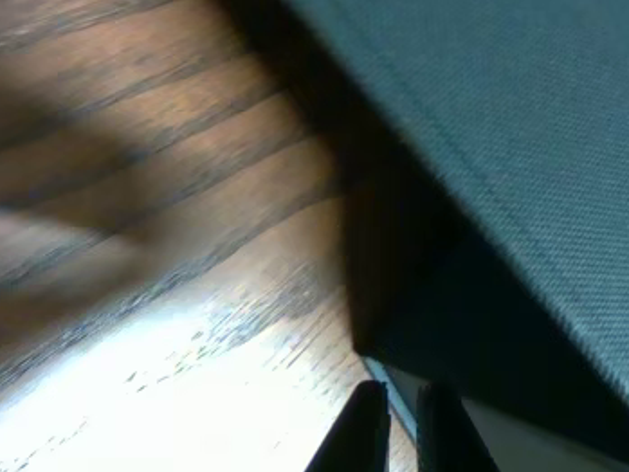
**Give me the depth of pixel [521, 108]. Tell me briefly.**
About 8.3 cm from the camera.

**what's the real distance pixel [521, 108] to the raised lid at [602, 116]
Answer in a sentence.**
They're about 1.7 cm apart.

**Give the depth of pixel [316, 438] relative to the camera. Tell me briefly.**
Around 14.6 cm.

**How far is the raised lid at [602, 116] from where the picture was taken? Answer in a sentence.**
I'd say 8.9 cm.

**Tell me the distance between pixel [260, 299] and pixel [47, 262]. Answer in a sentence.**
That's roughly 4.3 cm.

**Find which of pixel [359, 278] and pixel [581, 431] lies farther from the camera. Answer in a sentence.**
Pixel [359, 278] is deeper.

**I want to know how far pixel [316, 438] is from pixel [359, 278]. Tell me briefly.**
roughly 4.0 cm

